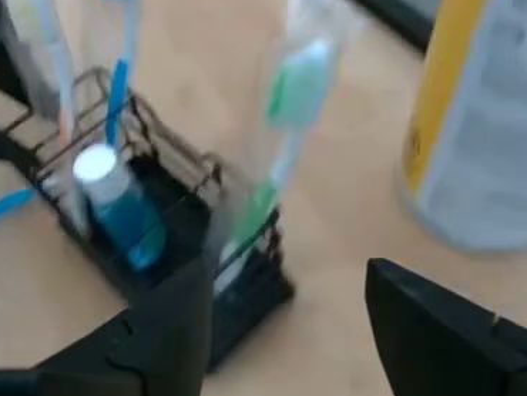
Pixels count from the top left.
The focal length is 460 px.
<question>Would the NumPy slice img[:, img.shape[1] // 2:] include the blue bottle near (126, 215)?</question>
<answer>No</answer>
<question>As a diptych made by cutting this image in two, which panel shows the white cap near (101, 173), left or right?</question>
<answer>Left</answer>
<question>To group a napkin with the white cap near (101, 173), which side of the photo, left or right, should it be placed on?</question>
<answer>Left</answer>
